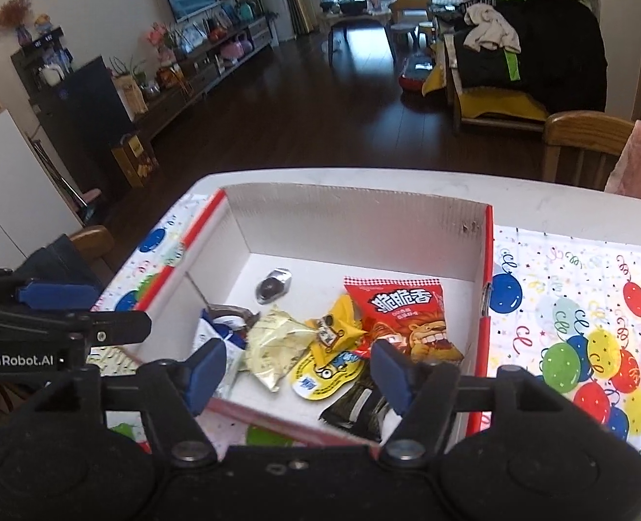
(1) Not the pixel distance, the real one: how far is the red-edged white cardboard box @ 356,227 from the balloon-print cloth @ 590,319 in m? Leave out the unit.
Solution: 0.277
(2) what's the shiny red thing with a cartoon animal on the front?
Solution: a red snack packet
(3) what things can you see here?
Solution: there's an open box with small packets in it, a balloon-print table cover, a black gripper, wooden chairs and a shelf of decorations.
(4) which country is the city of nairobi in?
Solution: nairobi is in kenya.
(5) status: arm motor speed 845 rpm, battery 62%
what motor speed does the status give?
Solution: the arm motor speed is 845 rpm.
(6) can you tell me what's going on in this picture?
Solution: a black robot gripper is reaching over an open white box of small wrapped snacks on a table, with a living space behind it.
